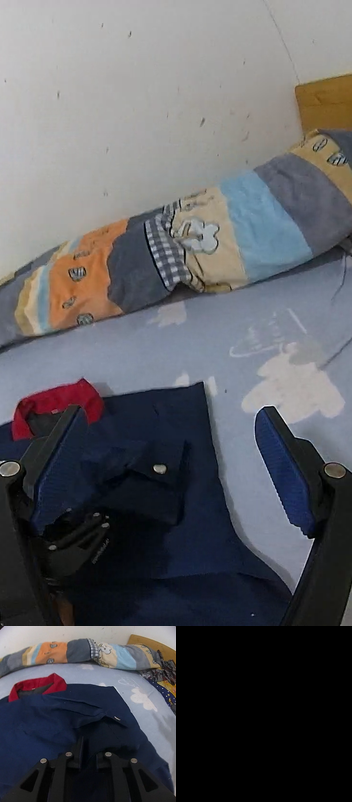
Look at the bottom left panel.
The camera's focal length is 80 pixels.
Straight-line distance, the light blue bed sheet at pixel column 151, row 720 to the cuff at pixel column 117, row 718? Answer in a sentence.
In the real scene, the light blue bed sheet at pixel column 151, row 720 and the cuff at pixel column 117, row 718 are separated by 0.121 meters, point to point.
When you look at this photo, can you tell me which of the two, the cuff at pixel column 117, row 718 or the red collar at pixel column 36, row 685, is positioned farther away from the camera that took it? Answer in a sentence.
As for the cuff at pixel column 117, row 718 and the red collar at pixel column 36, row 685, the farther away is the red collar.
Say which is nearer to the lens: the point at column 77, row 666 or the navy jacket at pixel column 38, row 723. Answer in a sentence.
Depth-wise, of the point at column 77, row 666 and the navy jacket at pixel column 38, row 723, the nearer is the navy jacket at pixel column 38, row 723.
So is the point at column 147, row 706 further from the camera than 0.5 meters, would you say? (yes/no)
no
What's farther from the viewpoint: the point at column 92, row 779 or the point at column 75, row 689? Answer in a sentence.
Given the point at column 92, row 779 and the point at column 75, row 689, the farther one from the lens is the point at column 75, row 689.
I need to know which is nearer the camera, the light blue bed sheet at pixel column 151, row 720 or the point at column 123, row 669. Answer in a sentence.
Between the light blue bed sheet at pixel column 151, row 720 and the point at column 123, row 669, the one that comes first in depth is the light blue bed sheet at pixel column 151, row 720.
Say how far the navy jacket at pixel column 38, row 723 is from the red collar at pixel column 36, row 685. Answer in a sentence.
The 3D distance between the navy jacket at pixel column 38, row 723 and the red collar at pixel column 36, row 685 comes to 0.148 meters.
